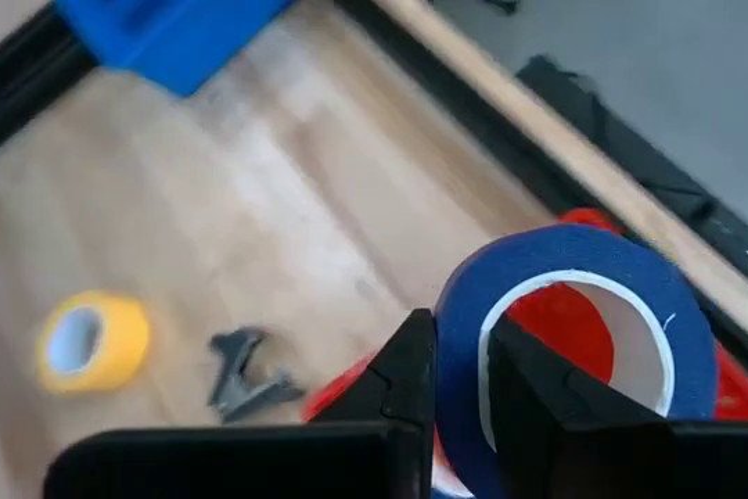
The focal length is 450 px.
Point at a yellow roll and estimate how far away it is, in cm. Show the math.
Pixel: (96, 333)
Opposite edges: (39, 342), (148, 342)
Size in the image = 148 − 39 = 109 px
Actual size ≈ 6.4 cm
Depth = focal length × actual size / size in the image = 450 × 6.4 / 109 = 26.4 cm
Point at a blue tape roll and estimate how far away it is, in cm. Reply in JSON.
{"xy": [567, 251], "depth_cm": 9.4}
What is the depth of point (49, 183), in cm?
35.5
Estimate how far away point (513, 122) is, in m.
0.256
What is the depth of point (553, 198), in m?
0.243
